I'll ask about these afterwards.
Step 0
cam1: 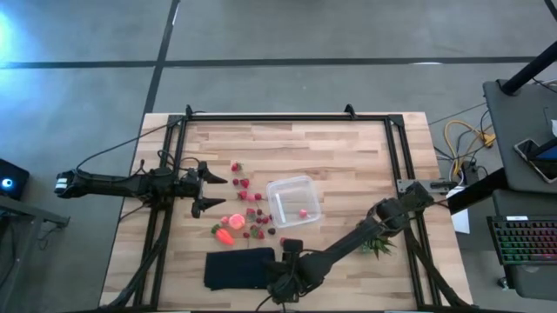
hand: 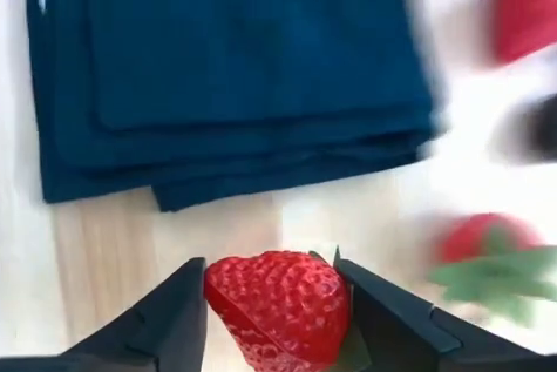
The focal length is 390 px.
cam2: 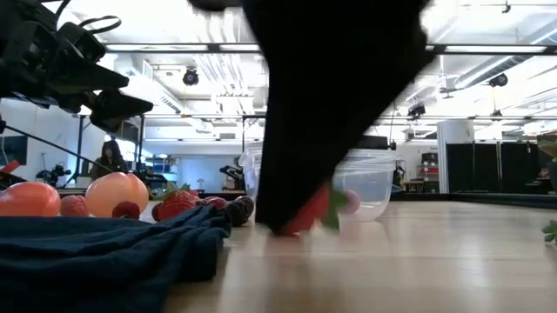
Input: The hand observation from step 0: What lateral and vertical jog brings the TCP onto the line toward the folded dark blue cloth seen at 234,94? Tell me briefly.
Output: Roughly 1.3 centimeters to the left and 4.7 centimeters up.
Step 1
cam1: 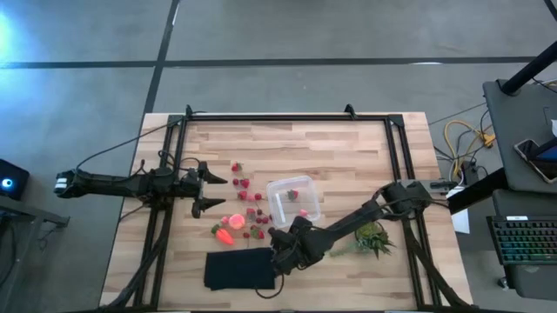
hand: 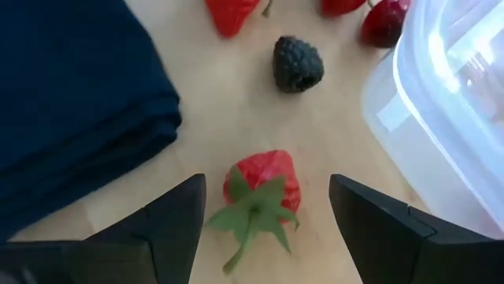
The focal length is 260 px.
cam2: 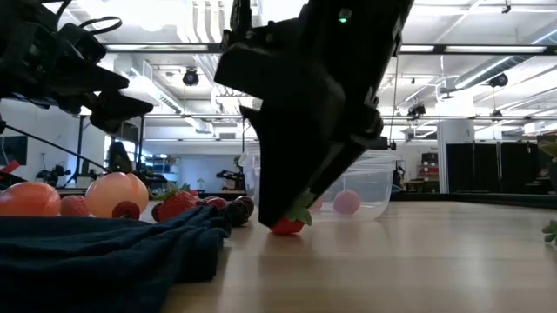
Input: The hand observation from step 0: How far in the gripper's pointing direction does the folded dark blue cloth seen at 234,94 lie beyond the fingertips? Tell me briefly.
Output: Roughly 3.6 centimeters.
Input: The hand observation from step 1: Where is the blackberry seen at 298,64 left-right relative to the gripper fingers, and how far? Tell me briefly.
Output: Something like 1.0 centimeters to the right.
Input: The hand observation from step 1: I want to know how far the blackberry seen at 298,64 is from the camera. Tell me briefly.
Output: Close to 11.3 centimeters.
